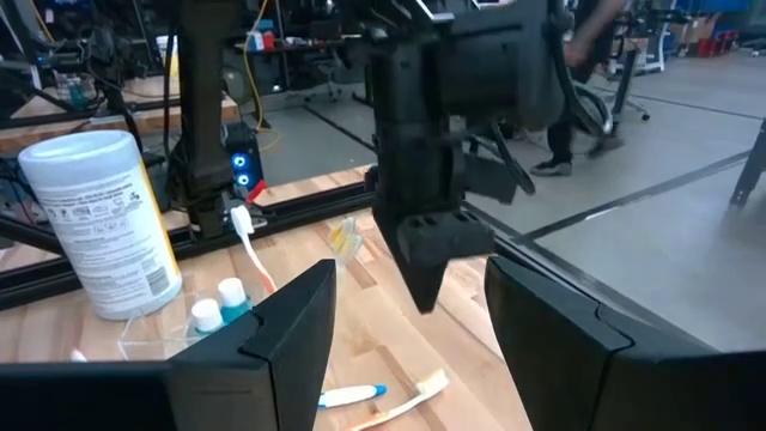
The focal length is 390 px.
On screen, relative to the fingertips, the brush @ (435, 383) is lower.
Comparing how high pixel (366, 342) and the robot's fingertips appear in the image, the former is lower.
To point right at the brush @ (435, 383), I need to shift 43 millimetres to the right and 241 millimetres down.
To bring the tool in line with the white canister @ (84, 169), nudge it left.
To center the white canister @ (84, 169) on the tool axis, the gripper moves 316 millimetres to the left and 44 millimetres down.
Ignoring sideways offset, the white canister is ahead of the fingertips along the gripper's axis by 289 millimetres.
